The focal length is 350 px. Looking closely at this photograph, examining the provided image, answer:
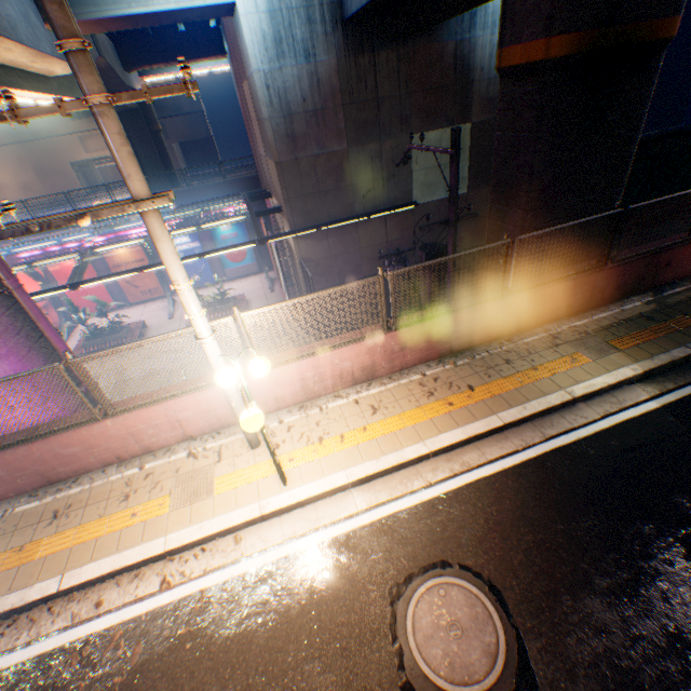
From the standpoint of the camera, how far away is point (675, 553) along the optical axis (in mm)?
4148

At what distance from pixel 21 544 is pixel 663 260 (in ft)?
43.9

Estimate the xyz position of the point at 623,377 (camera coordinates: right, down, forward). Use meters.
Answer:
(4.99, 0.57, 6.21)

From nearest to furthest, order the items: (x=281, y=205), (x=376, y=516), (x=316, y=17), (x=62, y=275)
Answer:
(x=376, y=516) → (x=316, y=17) → (x=281, y=205) → (x=62, y=275)

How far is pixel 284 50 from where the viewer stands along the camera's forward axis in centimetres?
1256

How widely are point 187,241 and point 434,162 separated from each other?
18522 millimetres

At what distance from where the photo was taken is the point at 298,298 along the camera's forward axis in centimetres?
554

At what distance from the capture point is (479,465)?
5.44m

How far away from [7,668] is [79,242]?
2659 centimetres

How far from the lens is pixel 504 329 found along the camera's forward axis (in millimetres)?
7453

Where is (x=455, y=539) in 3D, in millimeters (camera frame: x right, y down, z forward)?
(1467, 2594, 4625)

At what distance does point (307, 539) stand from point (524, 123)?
8917mm

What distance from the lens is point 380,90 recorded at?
46.3 feet

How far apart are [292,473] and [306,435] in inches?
30.1

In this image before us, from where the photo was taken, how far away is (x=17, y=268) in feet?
48.4

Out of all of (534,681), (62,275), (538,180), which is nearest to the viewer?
(534,681)

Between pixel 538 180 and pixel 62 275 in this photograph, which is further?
pixel 62 275

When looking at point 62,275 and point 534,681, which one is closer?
point 534,681

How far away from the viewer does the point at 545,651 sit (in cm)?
362

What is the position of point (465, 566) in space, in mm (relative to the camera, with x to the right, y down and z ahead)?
(1516, 2781, 4352)

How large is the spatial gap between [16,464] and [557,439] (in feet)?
28.9

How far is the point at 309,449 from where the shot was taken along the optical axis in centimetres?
590

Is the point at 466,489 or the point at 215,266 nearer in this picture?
the point at 466,489
